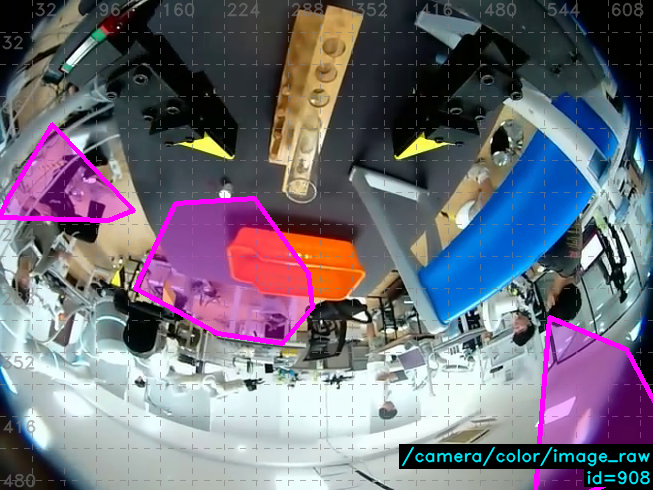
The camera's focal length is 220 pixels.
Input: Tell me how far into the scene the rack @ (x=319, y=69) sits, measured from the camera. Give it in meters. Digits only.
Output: 0.17
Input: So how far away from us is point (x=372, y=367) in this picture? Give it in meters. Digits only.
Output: 2.32
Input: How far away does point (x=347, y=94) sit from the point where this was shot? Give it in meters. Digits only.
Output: 0.26
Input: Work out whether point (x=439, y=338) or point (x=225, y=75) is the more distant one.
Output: point (x=439, y=338)
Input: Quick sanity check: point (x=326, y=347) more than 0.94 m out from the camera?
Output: yep
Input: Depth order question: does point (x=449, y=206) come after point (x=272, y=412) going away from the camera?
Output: nope
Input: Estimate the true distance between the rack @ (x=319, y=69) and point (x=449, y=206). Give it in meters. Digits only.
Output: 1.68
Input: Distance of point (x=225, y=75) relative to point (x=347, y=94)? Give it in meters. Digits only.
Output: 0.18
